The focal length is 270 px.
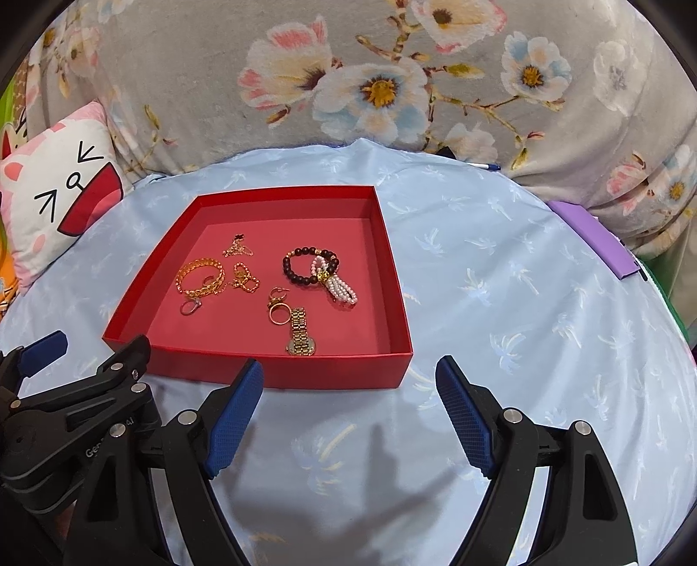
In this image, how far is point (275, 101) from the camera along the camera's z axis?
1.306 feet

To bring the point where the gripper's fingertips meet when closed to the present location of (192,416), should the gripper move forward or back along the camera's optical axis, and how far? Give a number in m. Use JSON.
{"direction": "back", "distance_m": 0.063}

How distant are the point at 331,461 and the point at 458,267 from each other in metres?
0.239

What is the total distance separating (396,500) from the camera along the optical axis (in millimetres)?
131

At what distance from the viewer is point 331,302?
0.812 ft

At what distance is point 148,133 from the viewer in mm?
394

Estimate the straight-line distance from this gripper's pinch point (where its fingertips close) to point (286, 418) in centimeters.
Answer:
8.0

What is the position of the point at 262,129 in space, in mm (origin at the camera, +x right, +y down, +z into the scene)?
(-177, -327, 449)

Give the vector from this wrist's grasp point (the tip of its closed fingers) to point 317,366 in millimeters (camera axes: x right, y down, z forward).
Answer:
(-21, 9, 32)

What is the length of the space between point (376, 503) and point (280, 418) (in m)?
0.088

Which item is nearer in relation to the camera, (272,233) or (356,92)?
(272,233)

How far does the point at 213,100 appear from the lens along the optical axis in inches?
14.64

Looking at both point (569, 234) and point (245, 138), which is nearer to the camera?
point (569, 234)

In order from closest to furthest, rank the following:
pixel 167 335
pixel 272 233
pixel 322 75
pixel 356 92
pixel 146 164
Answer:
pixel 167 335 → pixel 272 233 → pixel 322 75 → pixel 356 92 → pixel 146 164

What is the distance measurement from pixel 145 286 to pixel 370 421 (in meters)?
0.238

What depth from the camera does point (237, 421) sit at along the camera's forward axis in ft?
0.258

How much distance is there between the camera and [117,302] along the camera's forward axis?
23.4cm

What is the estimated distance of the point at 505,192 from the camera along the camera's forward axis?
417mm

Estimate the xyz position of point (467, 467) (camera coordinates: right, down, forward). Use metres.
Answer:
(0.080, 0.119, 0.143)

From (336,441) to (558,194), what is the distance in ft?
2.148

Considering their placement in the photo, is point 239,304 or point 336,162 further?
point 336,162

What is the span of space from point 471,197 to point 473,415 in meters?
0.400

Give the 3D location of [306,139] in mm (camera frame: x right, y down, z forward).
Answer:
(-89, -309, 477)

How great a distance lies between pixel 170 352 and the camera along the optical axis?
152 millimetres

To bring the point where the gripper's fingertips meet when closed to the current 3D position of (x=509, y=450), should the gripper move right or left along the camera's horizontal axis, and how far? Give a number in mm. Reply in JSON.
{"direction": "right", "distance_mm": 40}

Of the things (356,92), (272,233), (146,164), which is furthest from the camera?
(146,164)

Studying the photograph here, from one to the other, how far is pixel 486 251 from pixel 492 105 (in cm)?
32.9
